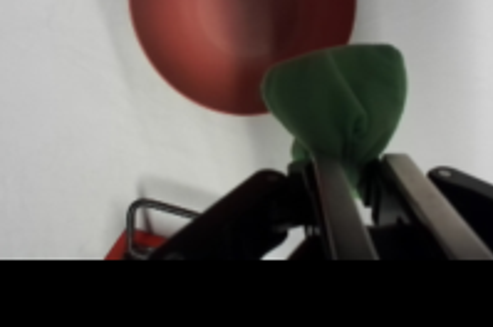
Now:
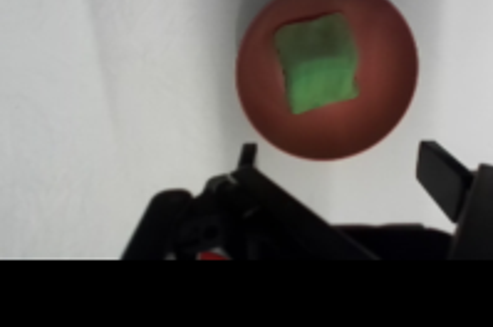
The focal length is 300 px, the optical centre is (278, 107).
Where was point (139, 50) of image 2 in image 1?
[43, 17]
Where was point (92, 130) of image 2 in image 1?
[13, 115]
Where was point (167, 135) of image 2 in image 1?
[95, 111]
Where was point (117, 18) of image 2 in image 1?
out of view
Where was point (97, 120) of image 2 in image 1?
[16, 103]
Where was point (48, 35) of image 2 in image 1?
out of view
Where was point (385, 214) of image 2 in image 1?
hidden
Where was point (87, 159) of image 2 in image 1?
[16, 149]
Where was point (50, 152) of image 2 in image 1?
out of view
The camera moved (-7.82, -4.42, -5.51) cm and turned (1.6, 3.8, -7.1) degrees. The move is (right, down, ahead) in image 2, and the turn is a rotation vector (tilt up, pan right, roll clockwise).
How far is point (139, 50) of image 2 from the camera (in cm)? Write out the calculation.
In image 1: (43, 17)
Lens distortion: small
Corrected for the turn = (43, 17) rotated by (-1.6, -3.8, 7.1) degrees = (25, -9)
Shift in x = 25 - 139 = -114 px
Pixels from centre = 25 - 278 = -253 px
Depth = (focal length * move right - pixels from centre * move ahead) / shift = (300 * (-7.82) - (-253) * (-5.51)) / (-114) = (-2346 - 1394.03) / (-114) = -3740.03 / (-114) = 32.8 cm
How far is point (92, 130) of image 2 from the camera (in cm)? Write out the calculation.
In image 1: (13, 115)
Lens distortion: small
Corrected for the turn = (13, 115) rotated by (-1.6, -3.8, 7.1) degrees = (-24, 88)
Shift in x = -24 - 92 = -116 px
Pixels from centre = -24 - 278 = -302 px
Depth = (focal length * move right - pixels from centre * move ahead) / shift = (300 * (-7.82) - (-302) * (-5.51)) / (-116) = (-2346 - 1664.02) / (-116) = -4010.02 / (-116) = 34.6 cm
